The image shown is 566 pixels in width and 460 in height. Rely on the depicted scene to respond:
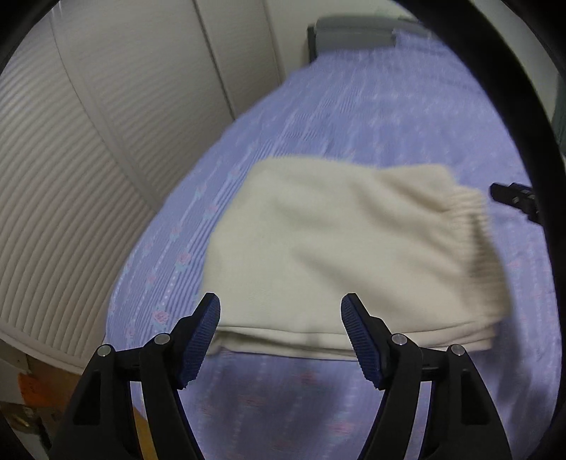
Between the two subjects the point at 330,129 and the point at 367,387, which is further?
the point at 330,129

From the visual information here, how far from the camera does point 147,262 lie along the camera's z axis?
0.32 m

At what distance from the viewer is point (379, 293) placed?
0.18 meters

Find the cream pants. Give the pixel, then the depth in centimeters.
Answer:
(336, 248), 21.0 centimeters

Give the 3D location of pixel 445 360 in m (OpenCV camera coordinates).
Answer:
(0.065, 0.048, 0.057)

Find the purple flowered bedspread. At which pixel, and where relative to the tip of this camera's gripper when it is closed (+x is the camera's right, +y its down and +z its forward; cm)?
(407,117), offset (33.2, -35.6, 30.1)

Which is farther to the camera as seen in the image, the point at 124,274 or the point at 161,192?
the point at 161,192

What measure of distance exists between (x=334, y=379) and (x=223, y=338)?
12.3cm

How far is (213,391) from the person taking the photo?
18.1cm

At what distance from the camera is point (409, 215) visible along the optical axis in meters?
0.21

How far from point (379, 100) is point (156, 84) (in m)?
0.97

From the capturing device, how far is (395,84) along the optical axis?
0.62m

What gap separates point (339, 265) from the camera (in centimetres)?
20.0

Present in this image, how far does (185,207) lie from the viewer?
0.38m

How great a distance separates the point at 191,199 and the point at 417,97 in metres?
0.77

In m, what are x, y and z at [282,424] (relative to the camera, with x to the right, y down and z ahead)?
(0.002, 0.179, 0.153)

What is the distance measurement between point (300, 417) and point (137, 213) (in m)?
1.00

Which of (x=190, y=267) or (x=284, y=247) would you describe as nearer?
(x=284, y=247)

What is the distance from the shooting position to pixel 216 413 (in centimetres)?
16.5
